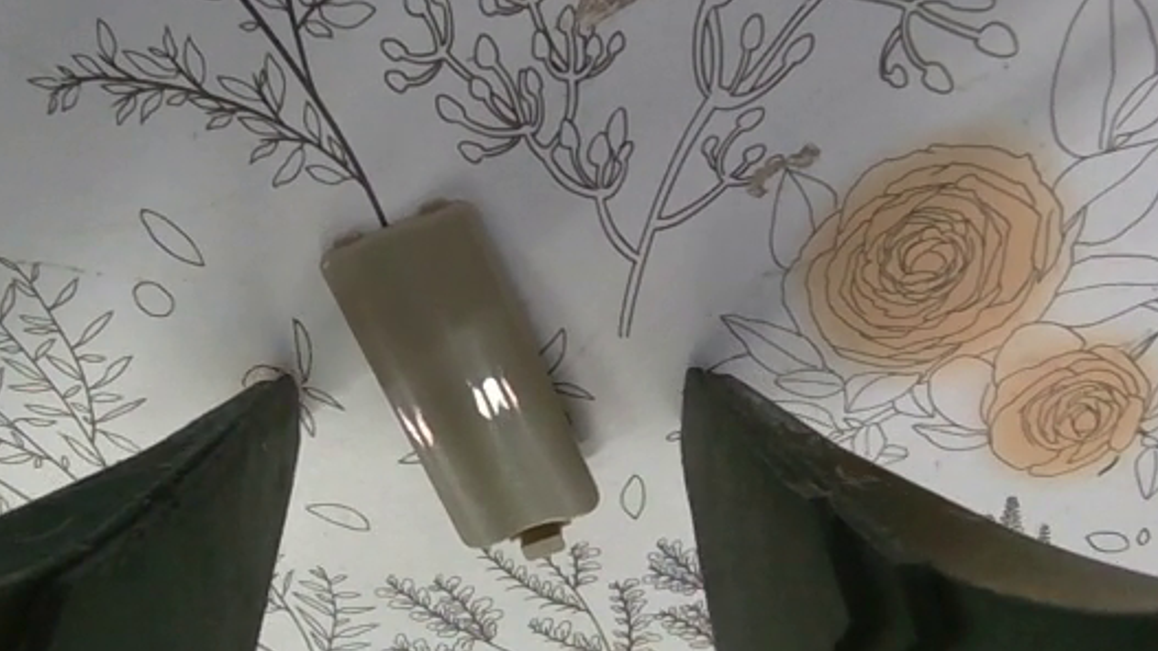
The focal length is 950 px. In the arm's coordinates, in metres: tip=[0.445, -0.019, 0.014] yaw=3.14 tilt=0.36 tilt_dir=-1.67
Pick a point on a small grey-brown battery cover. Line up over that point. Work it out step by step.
Small grey-brown battery cover: pixel (420, 287)
Where the gripper would land: (491, 392)
Offset right in the image ~ -0.010 m
Offset up in the image ~ 0.022 m
Image right, in the arm's axes = (cos(yaw), sin(yaw)) = (cos(3.14), sin(3.14)) = (-1.000, 0.002)
Image up, in the arm's axes = (-sin(yaw), cos(yaw)) = (-0.002, -1.000)
Move = offset right * image right + offset up * image up = -0.010 * (-1.000, 0.002) + 0.022 * (-0.002, -1.000) = (0.010, -0.022) m
New position = tip + move = (0.445, -0.019) + (0.010, -0.022) = (0.455, -0.041) m
Distance to move = sqrt(0.010**2 + (-0.022)**2) = 0.024 m
Lined up already (within 0.02 m)? 0.024 >= 0.02, so no
